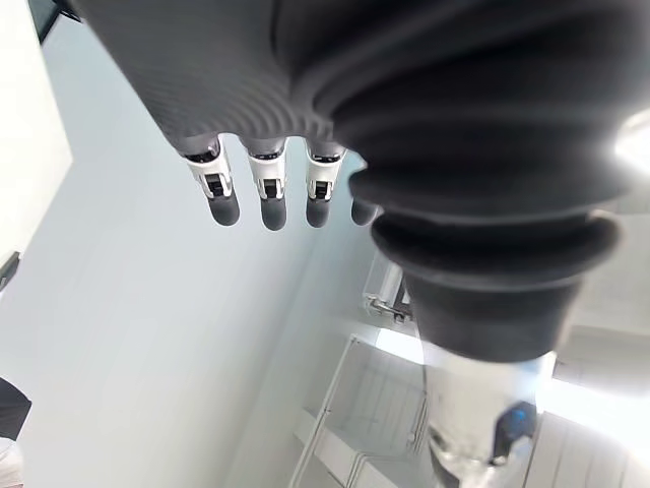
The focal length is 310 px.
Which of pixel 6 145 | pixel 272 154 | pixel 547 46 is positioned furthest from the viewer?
pixel 6 145

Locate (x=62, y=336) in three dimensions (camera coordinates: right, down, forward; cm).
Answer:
(-124.4, 37.9, 140.5)

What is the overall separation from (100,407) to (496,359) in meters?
2.00

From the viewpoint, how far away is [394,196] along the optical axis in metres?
0.06

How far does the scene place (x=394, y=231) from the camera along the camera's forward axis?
67 mm

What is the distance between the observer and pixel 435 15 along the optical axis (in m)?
0.04

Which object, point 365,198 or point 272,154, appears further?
point 272,154

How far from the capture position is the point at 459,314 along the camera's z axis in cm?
6.7

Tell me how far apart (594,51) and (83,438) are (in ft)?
6.92

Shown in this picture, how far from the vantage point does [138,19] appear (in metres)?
0.05

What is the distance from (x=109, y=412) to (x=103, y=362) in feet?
0.85

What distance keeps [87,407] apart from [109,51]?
6.504 feet

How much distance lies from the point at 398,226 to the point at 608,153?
35mm

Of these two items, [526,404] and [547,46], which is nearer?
[547,46]

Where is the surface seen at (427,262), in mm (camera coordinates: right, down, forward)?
(19, 2, 62)

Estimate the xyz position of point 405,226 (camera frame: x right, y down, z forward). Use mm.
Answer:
(15, -6, 66)

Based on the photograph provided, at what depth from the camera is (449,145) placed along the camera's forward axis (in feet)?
0.16

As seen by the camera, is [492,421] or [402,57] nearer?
[402,57]

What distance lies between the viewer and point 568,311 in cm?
6.4

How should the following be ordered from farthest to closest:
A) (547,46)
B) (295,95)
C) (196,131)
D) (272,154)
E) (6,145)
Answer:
(6,145) > (272,154) > (196,131) > (295,95) > (547,46)

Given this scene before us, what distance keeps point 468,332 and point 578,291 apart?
0.02 metres

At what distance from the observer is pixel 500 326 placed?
65mm

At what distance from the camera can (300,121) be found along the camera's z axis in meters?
0.07
